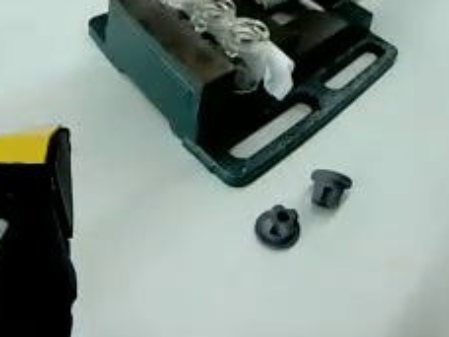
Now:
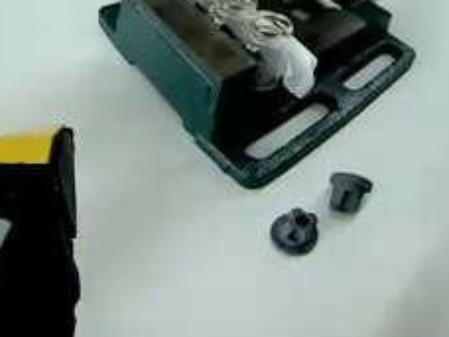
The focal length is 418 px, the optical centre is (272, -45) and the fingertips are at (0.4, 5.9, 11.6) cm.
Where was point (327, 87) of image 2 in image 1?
[309, 88]
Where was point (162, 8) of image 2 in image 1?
[146, 19]
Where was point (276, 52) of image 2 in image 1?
[255, 57]
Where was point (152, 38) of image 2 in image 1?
[138, 47]
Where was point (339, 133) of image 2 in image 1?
[321, 131]
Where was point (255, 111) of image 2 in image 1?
[237, 114]
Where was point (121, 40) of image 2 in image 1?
[110, 49]
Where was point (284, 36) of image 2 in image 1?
[261, 41]
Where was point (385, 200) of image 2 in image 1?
[368, 195]
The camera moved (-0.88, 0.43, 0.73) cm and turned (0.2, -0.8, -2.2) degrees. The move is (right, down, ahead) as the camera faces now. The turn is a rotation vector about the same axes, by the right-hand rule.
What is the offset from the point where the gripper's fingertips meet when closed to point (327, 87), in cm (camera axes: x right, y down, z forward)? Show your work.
Match in image 1: (309, 88)
Lens distortion: too large to triangulate
Depth ≈ 21.4 cm
Right of the camera ≈ 3.0 cm
Down from the camera ≈ 7.1 cm
Offset = (right, down, depth) - fingertips = (3.0, 7.1, 21.4) - (0.4, 5.9, 11.6) = (2.6, 1.2, 9.8) cm
Would closing now pinch that exact spot? no
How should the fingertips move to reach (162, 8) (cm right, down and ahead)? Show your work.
Match in image 1: (146, 19)
Lens distortion: too large to triangulate
Depth ≈ 18.5 cm
Right of the camera = (x - centre x) * depth / focal length = (162 - 272) * 18.5 / 418 = -4.9 cm
Down from the camera = (y - centre y) * depth / focal length = (8 - (-45)) * 18.5 / 418 = 2.3 cm
Offset = (right, down, depth) - fingertips = (-4.9, 2.3, 18.5) - (0.4, 5.9, 11.6) = (-5.3, -3.6, 6.9) cm
Would closing now pinch that exact spot? no
